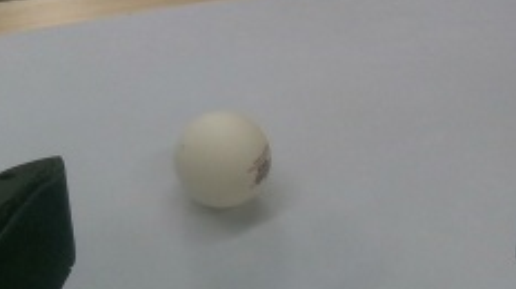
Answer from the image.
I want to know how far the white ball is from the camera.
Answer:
183 millimeters
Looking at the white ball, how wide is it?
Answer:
36 millimeters
